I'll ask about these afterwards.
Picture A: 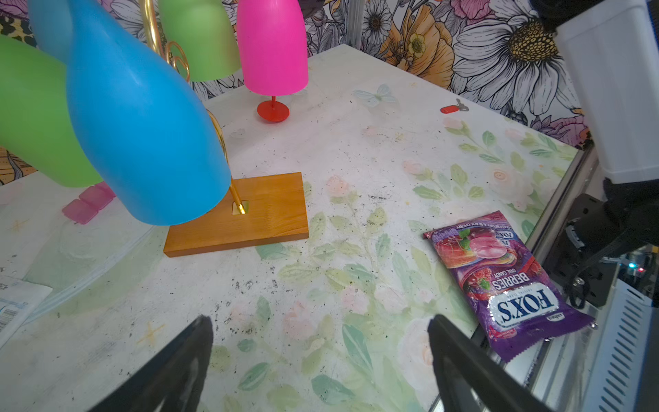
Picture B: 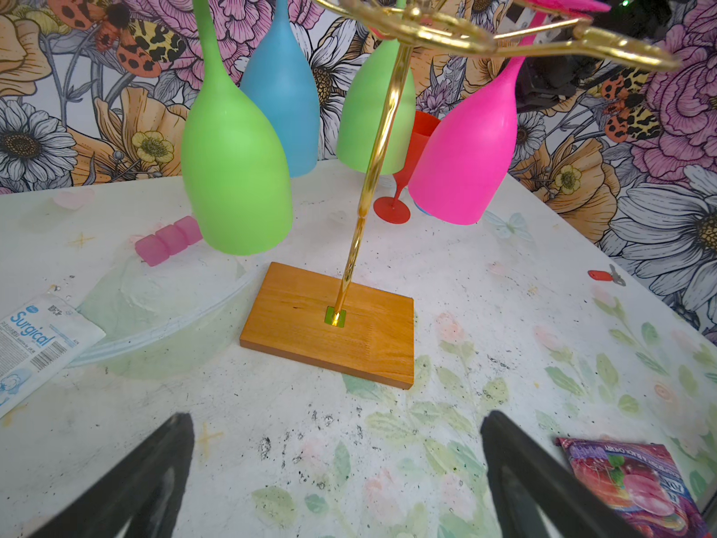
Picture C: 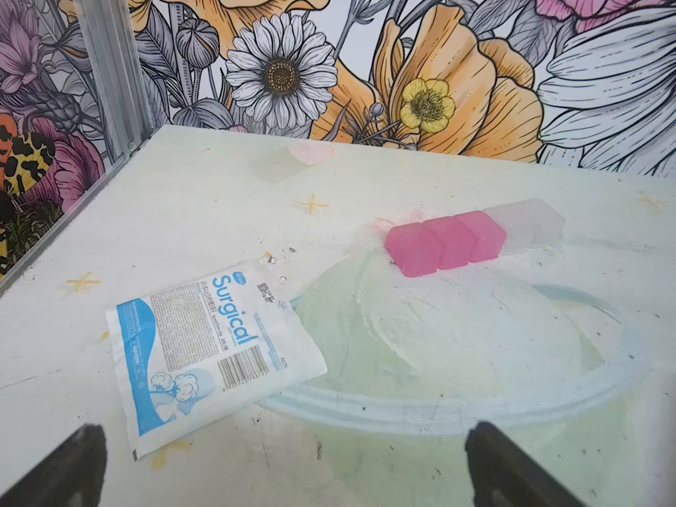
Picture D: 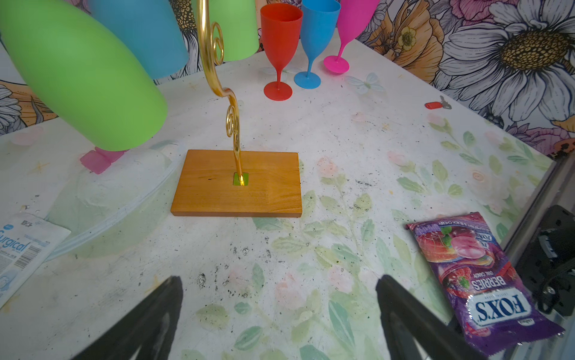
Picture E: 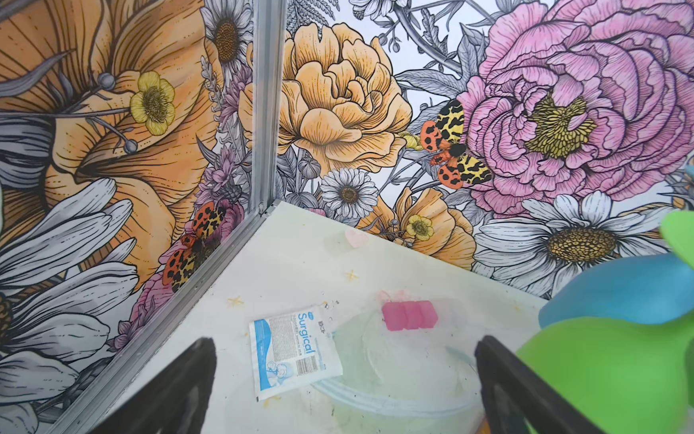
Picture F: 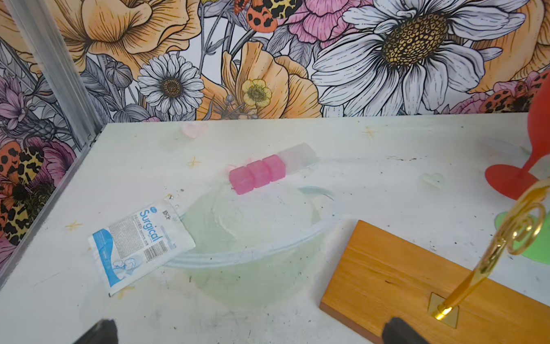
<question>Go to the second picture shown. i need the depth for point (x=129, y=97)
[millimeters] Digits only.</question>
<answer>438</answer>
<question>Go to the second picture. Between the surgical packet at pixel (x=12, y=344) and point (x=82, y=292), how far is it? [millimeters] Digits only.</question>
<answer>79</answer>
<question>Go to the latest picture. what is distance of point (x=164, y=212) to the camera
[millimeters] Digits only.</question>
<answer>384</answer>
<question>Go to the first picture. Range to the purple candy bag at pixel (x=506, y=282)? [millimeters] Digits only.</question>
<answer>302</answer>
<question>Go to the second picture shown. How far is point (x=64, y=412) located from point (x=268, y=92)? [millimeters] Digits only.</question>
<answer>351</answer>
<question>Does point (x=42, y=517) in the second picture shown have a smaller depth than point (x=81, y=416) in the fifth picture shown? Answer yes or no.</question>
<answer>yes</answer>
